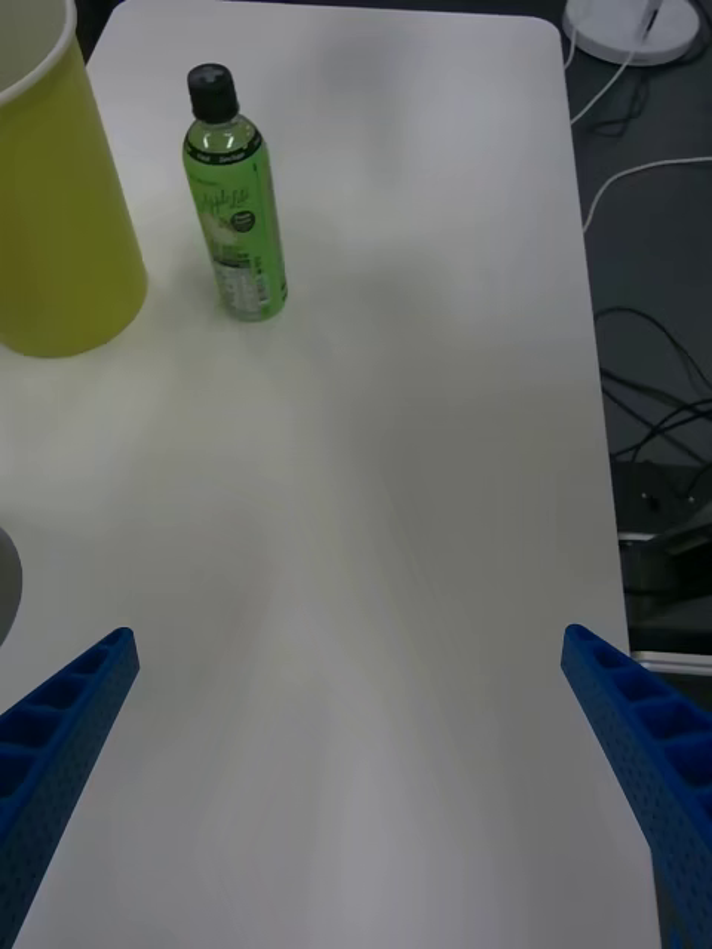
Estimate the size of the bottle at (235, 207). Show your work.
Actual size ≈ 20.4 cm
Edges: (206, 63), (258, 319)
Size in pixels = √((258 - 206)² + (319 - 63)²) = 261 px
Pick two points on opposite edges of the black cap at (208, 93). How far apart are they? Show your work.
Actual size ≈ 2.9 cm
Edges: (190, 97), (234, 89)
Size in pixels = √((234 - 190)² + (97 - 89)²) = 45 px
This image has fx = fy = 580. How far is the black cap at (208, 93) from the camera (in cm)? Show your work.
Distance = focal length × actual size / size in pixels = 580 × 2.9 / 45 = 37.4 cm
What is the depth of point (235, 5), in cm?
77.2
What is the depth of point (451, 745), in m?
0.39
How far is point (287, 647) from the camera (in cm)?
42.0
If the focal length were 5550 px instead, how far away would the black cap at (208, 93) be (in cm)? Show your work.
Distance = focal length × actual size / size in pixels = 5550 × 2.9 / 45 = 357.7 cm
